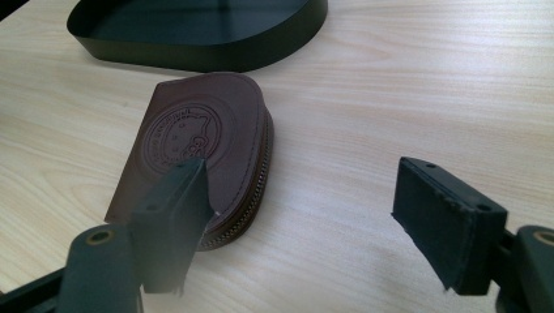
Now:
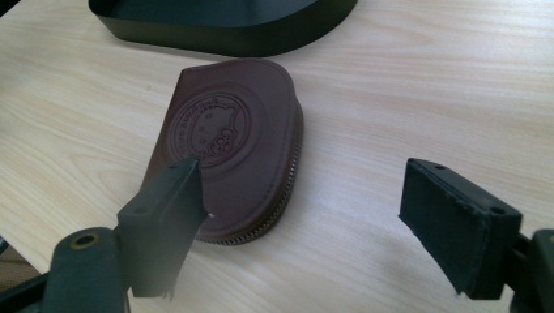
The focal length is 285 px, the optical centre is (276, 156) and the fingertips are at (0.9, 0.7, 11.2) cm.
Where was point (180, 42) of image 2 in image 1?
[156, 60]
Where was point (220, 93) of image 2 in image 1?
[193, 104]
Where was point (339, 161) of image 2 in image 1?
[307, 165]
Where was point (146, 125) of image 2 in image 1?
[121, 139]
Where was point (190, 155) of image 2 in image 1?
[162, 163]
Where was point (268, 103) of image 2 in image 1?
[238, 112]
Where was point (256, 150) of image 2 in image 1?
[227, 155]
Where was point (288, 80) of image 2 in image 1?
[257, 90]
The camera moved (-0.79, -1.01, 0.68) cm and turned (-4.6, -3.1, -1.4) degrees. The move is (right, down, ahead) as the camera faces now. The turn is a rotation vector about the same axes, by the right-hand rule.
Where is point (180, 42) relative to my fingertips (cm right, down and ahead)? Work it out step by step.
Match in image 1: (156, 60)
Lens distortion: small
With the camera's turn undone = (156, 60) rotated by (4.6, 3.1, 1.4) degrees = (173, 33)
Shift in y = 33 - 42 = -9 px, too small to triangulate
Depth ≈ 24.8 cm
Right of the camera = (x - centre x) * depth / focal length = (180 - 276) * 24.8 / 285 = -8.4 cm
Down from the camera = (y - centre y) * depth / focal length = (42 - 156) * 24.8 / 285 = -9.9 cm
Offset = (right, down, depth) - fingertips = (-8.4, -9.9, 24.8) - (0.9, 0.7, 11.2) = (-9.3, -10.6, 13.6) cm
If I closed now, would that point be between the fingertips? no
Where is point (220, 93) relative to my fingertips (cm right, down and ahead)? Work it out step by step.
Match in image 1: (193, 104)
Lens distortion: small
With the camera's turn undone = (193, 104) rotated by (4.6, 3.1, 1.4) degrees = (210, 79)
Shift in y = 79 - 93 = -14 px
Pixels from centre = 79 - 156 = -77 px
Depth = (focal length * move down - pixels from centre * move ahead) / shift = (285 * (-1.01) - (-77) * 0.68) / (-14) = (-287.85 - (-52.36)) / (-14) = -235.49 / (-14) = 16.8 cm
Right of the camera = (x - centre x) * depth / focal length = (220 - 276) * 16.8 / 285 = -3.3 cm
Down from the camera = (y - centre y) * depth / focal length = (93 - 156) * 16.8 / 285 = -3.7 cm
Offset = (right, down, depth) - fingertips = (-3.3, -3.7, 16.8) - (0.9, 0.7, 11.2) = (-4.2, -4.4, 5.6) cm
If I closed now, would that point be between the fingertips? no
